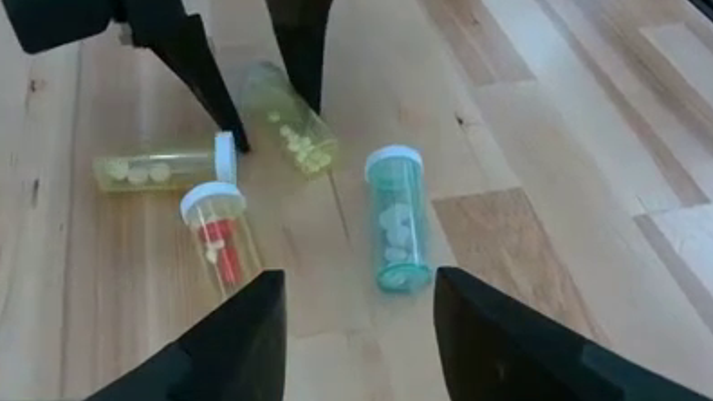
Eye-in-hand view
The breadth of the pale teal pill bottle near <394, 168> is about 2.3 centimeters.
